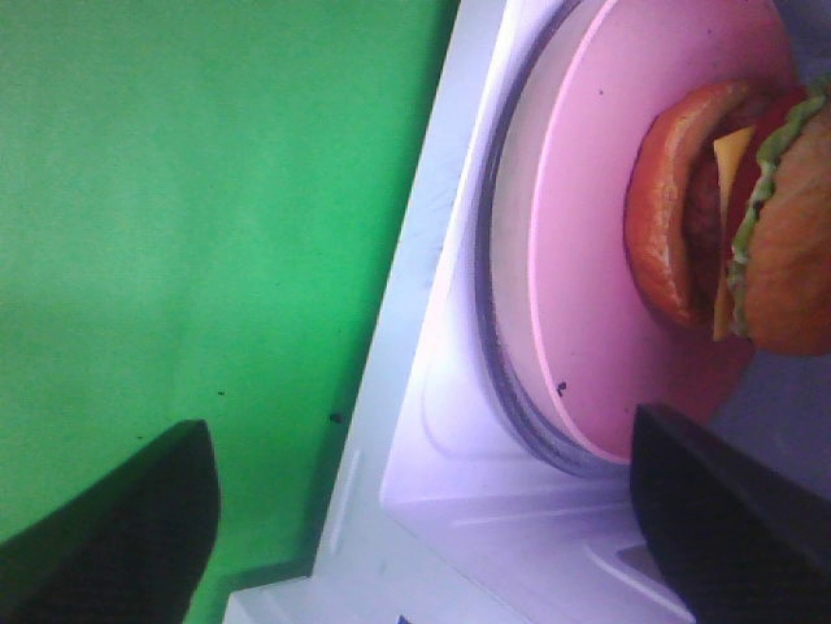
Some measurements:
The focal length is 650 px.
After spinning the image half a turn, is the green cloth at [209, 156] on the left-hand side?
no
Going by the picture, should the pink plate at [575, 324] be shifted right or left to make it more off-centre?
right
